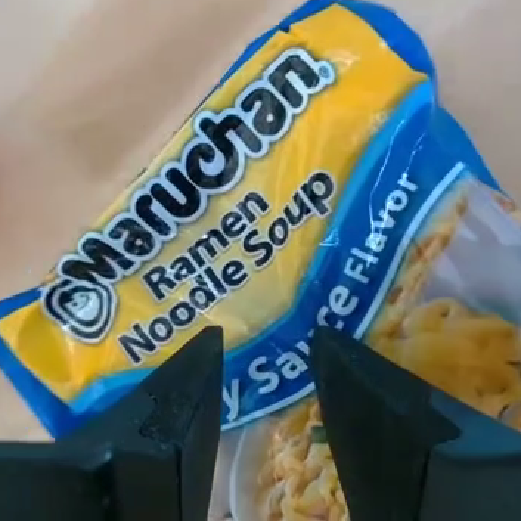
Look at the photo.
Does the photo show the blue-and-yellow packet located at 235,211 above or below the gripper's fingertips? Above
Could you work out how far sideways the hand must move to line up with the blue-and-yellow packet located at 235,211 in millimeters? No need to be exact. 7 mm left
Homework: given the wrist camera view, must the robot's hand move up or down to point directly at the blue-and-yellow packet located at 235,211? Up
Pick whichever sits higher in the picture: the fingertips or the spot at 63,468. The fingertips
